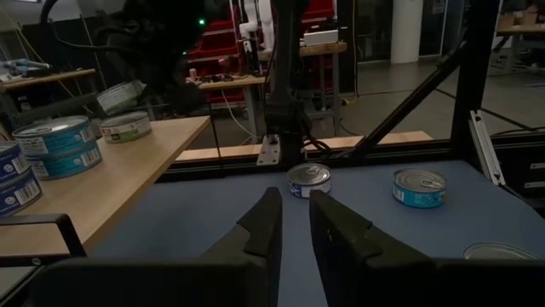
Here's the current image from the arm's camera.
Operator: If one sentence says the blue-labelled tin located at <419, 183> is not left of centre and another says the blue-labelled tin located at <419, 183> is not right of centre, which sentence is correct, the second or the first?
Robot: the first
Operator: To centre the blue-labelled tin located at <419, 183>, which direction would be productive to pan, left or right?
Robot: right
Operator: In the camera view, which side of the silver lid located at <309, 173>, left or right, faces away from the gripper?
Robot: right
